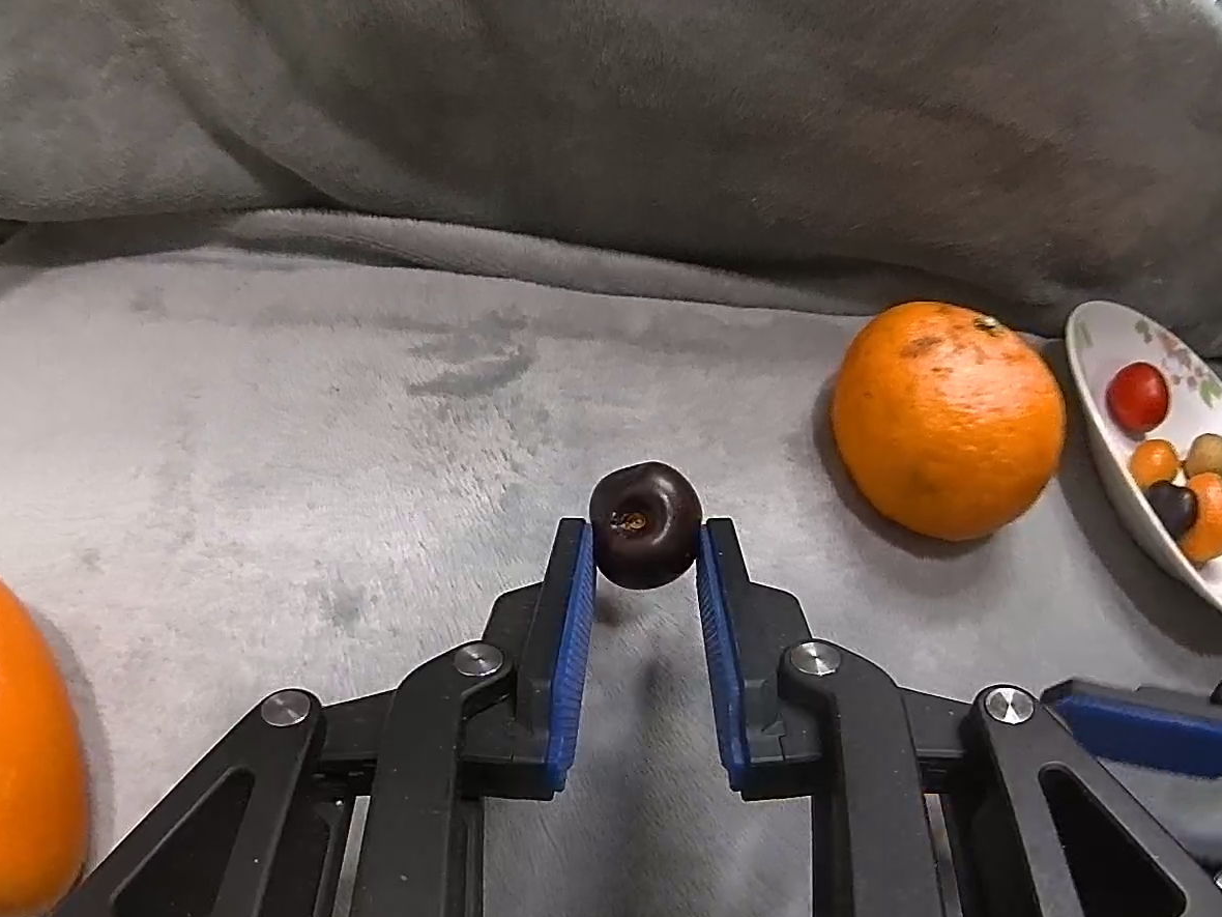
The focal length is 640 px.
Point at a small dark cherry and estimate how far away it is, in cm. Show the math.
Pixel: (644, 538)
Edge pixels: (640, 463), (654, 588)
Apparent span = sqrt((654 - 640)^2 + (588 - 463)^2) = 126 px
True span: about 2.4 cm
Depth = focal length * true span / apparent span = 640 * 2.4 / 126 = 12.2 cm
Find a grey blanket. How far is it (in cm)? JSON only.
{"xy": [266, 432], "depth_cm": 14.3}
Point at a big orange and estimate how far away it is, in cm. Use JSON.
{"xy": [950, 419], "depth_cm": 14.6}
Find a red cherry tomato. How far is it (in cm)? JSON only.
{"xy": [1138, 393], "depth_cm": 22.5}
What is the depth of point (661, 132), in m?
0.179
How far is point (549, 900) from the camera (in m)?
0.092
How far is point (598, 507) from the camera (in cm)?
11.9
